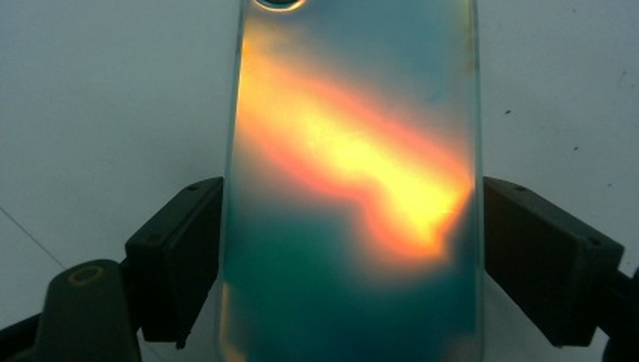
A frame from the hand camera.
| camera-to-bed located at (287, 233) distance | Not in frame. |
